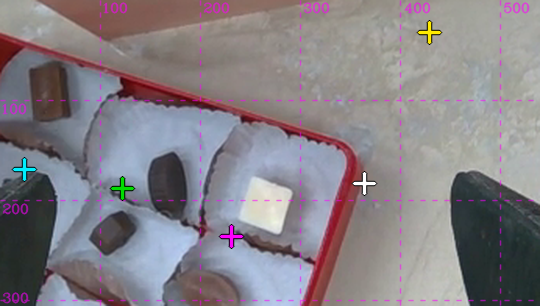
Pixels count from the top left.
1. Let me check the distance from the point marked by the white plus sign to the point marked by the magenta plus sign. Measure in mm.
The segment joining the point marked by the white plus sign and the point marked by the magenta plus sign has a length of 85 millimeters.
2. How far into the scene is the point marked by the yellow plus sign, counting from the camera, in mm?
The distance from the camera to the point marked by the yellow plus sign is 409 millimeters.
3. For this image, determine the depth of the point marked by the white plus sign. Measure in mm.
The distance from the camera to the point marked by the white plus sign comes out to 407 millimeters.
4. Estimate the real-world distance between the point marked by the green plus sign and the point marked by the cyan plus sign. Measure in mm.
The point marked by the cyan plus sign lies at a distance from the point marked by the green plus sign of about 68 millimeters.
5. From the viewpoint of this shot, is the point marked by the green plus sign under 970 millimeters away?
yes
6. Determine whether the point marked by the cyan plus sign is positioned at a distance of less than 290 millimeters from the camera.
no
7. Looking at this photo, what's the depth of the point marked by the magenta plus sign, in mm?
The estimated depth of the point marked by the magenta plus sign from the camera is 407 millimeters.
